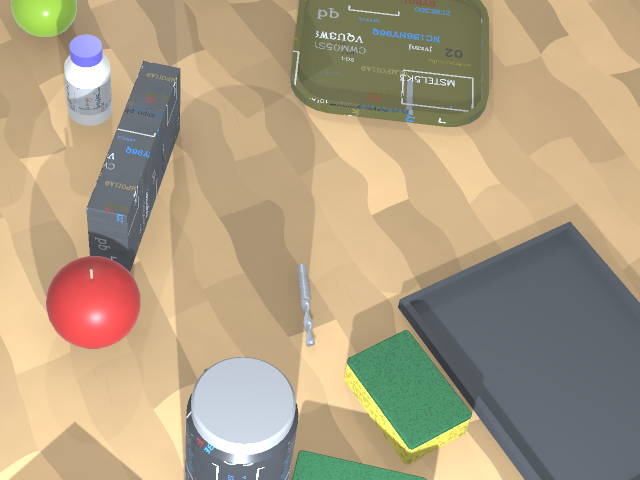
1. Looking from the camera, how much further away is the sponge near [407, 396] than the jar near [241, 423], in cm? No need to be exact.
15 cm more distance.
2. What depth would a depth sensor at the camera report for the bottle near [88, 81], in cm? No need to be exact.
127 cm or so.
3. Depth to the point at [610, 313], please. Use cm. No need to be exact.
Around 123 cm.
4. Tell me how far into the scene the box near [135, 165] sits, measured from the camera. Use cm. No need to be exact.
Looks like 118 cm.
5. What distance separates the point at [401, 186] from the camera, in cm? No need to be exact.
Roughly 131 cm from the viewpoint.
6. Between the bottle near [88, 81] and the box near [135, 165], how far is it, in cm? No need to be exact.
About 13 cm.
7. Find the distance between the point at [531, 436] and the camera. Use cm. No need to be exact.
Close to 115 cm.
